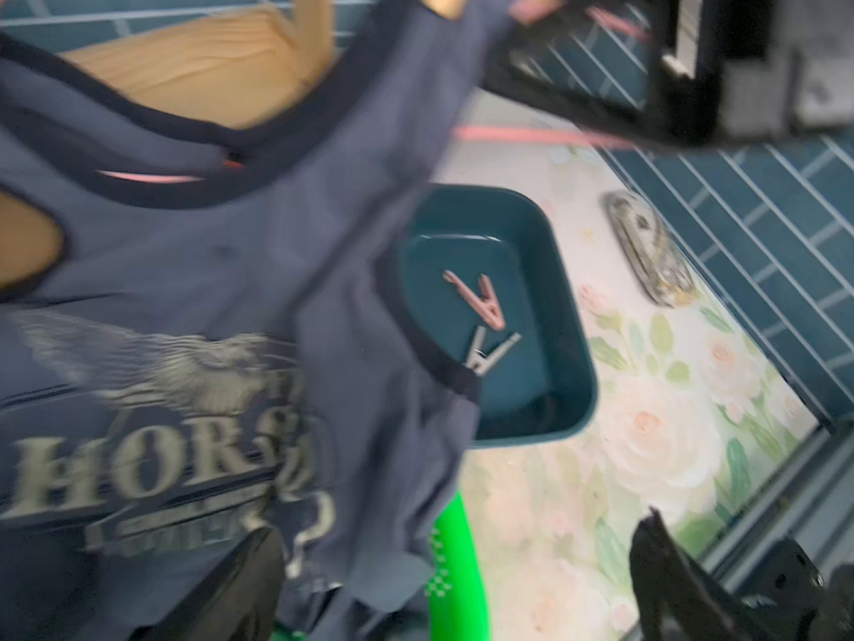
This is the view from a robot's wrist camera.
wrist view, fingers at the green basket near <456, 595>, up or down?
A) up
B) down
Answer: B
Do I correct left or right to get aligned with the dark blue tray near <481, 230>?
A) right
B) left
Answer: A
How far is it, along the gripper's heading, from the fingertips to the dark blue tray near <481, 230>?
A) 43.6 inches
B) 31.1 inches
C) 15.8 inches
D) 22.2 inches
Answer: C
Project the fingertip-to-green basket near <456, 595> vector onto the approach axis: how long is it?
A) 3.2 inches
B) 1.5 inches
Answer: A
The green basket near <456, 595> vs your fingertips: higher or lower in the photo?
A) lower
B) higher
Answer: A
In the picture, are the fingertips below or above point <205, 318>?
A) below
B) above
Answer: A
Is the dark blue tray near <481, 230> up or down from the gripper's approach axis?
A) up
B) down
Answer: B
